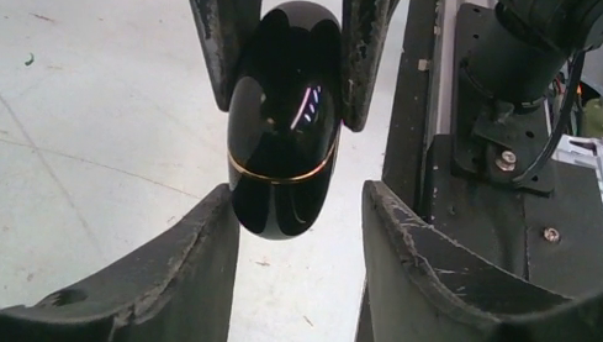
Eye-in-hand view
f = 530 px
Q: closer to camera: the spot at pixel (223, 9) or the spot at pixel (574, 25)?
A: the spot at pixel (223, 9)
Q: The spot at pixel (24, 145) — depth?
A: around 0.317 m
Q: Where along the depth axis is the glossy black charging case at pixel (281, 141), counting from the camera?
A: around 0.107 m
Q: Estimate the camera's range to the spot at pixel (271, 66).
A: around 0.109 m
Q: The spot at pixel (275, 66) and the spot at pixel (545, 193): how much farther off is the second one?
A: around 0.240 m
